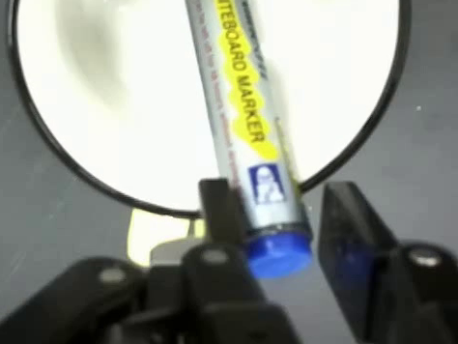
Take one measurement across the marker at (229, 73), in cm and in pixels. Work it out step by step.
Actual size ≈ 1.6 cm
Edge pixels: (201, 81), (264, 64)
Size in the image = √((264 - 201)² + (81 - 64)²) = 65 px
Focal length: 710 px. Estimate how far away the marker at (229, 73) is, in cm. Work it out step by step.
Distance from the camera = focal length · actual size / size in the image = 710 · 1.6 / 65 = 17.5 cm
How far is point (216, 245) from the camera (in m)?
0.130
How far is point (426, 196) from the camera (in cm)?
27.6
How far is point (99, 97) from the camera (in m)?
0.185
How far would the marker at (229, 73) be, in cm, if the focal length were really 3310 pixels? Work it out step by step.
Distance from the camera = focal length · actual size / size in the image = 3310 · 1.6 / 65 = 81.5 cm
